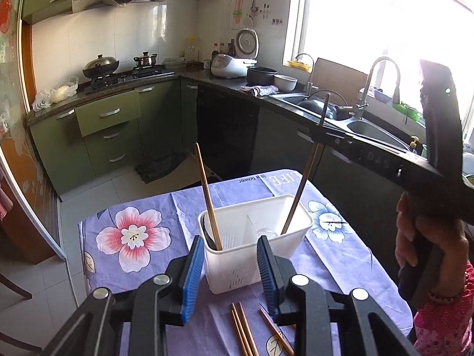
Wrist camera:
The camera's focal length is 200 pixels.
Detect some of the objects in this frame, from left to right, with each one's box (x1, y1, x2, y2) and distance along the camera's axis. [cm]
black gas stove: [79, 65, 170, 92], 126.6 cm
small steel pot: [82, 54, 119, 79], 107.7 cm
small steel pot: [134, 52, 157, 67], 136.4 cm
white plastic basket: [198, 195, 312, 294], 28.4 cm
white rice cooker: [211, 29, 259, 78], 124.6 cm
black cooking pot: [246, 67, 277, 86], 112.1 cm
white bowl: [274, 75, 298, 92], 107.7 cm

